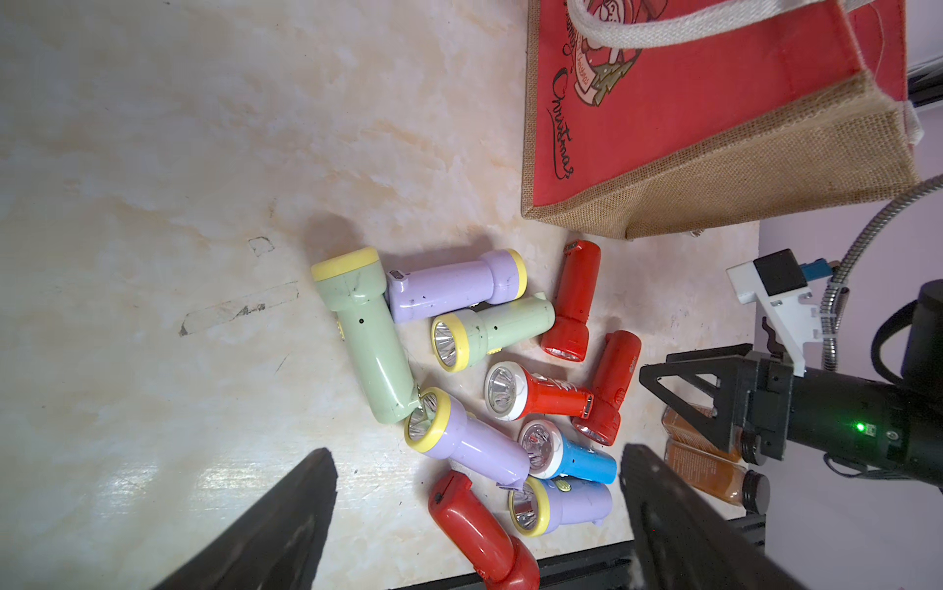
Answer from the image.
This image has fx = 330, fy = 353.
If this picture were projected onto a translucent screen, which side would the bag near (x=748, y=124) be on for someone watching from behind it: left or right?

left

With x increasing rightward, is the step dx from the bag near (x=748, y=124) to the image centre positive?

no

